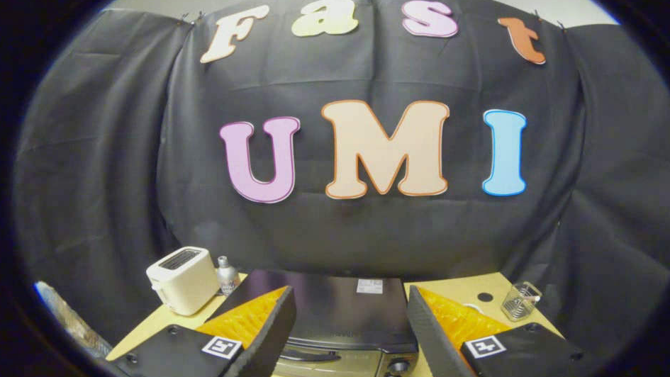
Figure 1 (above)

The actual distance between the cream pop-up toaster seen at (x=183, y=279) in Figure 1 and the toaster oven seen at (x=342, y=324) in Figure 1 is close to 18 in.
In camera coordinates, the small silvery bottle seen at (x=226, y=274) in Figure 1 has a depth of 20 in.
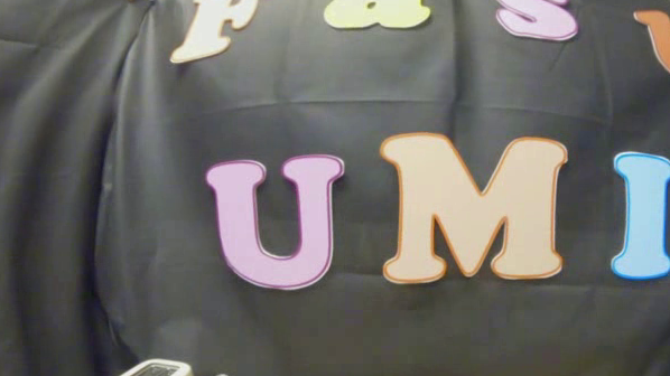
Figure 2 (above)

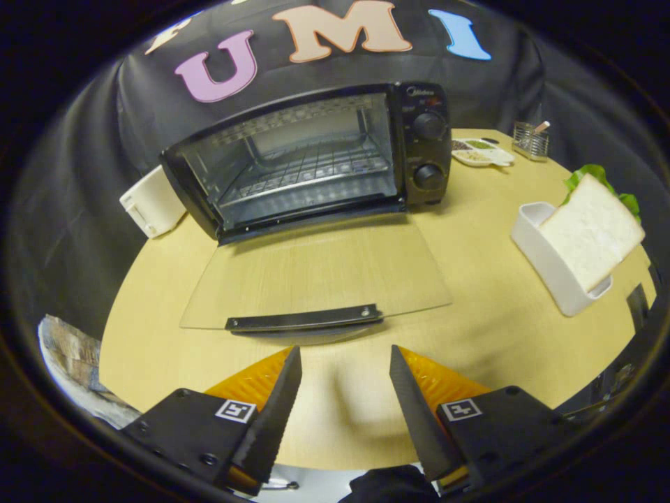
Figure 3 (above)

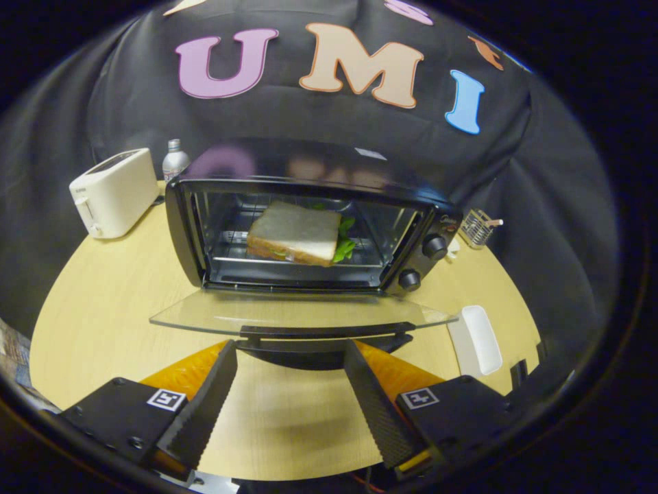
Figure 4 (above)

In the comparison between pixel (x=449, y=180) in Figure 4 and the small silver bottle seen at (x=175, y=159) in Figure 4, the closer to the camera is the small silver bottle seen at (x=175, y=159) in Figure 4.
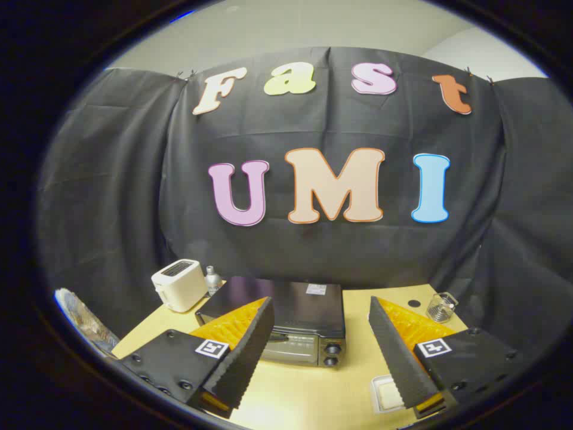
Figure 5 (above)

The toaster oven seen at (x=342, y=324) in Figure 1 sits 12 in from the camera.
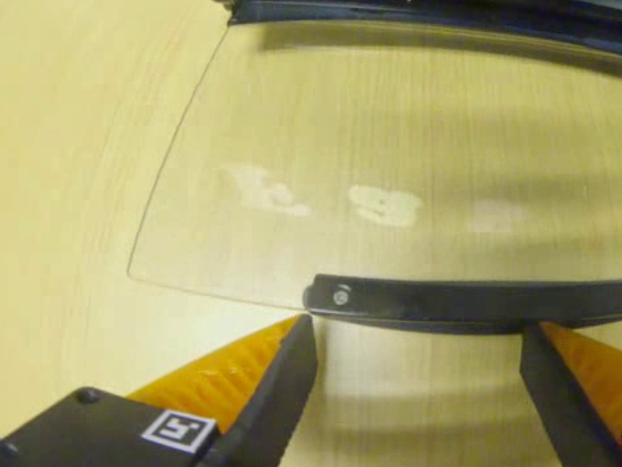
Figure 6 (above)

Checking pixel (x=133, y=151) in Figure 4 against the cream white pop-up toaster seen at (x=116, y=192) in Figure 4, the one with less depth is the cream white pop-up toaster seen at (x=116, y=192) in Figure 4.
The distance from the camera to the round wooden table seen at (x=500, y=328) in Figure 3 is 6 in.
